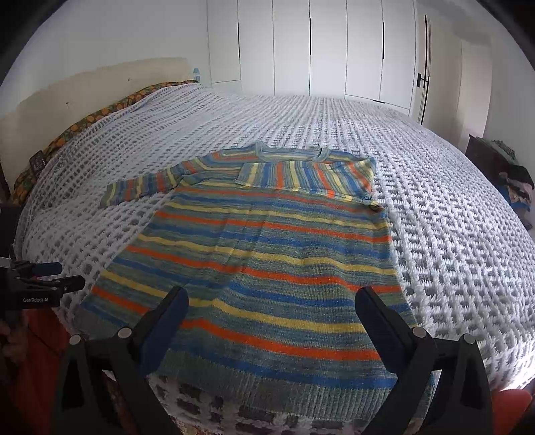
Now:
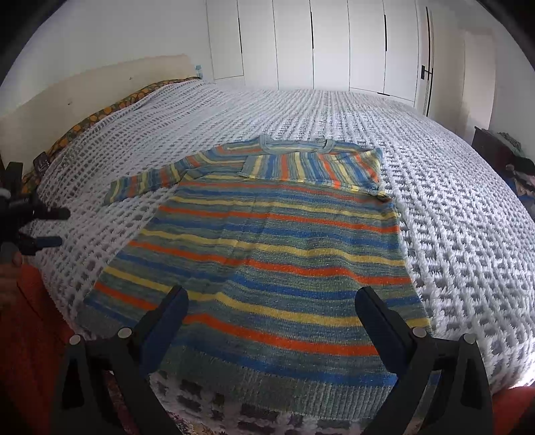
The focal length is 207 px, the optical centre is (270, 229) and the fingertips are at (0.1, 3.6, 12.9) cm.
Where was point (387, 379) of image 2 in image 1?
[378, 382]
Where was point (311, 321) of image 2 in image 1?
[305, 327]
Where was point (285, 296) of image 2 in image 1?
[280, 303]
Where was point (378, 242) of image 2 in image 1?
[370, 252]
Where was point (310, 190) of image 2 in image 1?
[305, 199]
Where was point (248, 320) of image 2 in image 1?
[245, 326]
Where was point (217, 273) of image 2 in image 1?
[214, 280]
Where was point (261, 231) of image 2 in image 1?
[256, 239]
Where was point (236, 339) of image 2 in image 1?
[233, 344]
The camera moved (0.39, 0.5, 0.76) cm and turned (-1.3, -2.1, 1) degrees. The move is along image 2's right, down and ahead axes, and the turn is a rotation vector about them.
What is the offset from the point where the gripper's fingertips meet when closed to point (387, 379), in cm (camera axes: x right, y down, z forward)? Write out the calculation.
Match in image 1: (378, 382)
Lens distortion: too large to triangulate
Depth ≈ 10.9 cm
Right of the camera ≈ 9.1 cm
Down from the camera ≈ 11.7 cm
From the fingertips = (right, down, depth) − fingertips = (9.1, 11.7, 10.9) − (0.1, 3.6, 12.9) = (9.0, 8.1, -2.0) cm
Is that point where the fingertips would close? no
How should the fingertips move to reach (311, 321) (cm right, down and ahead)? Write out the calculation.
Match in image 1: (305, 327)
Lens distortion: small
With the camera's turn undone = (305, 327) rotated by (1.3, 2.1, -1) degrees = (314, 321)
Shift in x = 314 − 311 = 3 px, too small to triangulate
Depth ≈ 16.2 cm
Right of the camera ≈ 3.5 cm
Down from the camera ≈ 7.8 cm
From the fingertips = (right, down, depth) − fingertips = (3.5, 7.8, 16.2) − (0.1, 3.6, 12.9) = (3.4, 4.2, 3.3) cm
Is that point where the fingertips would close? no
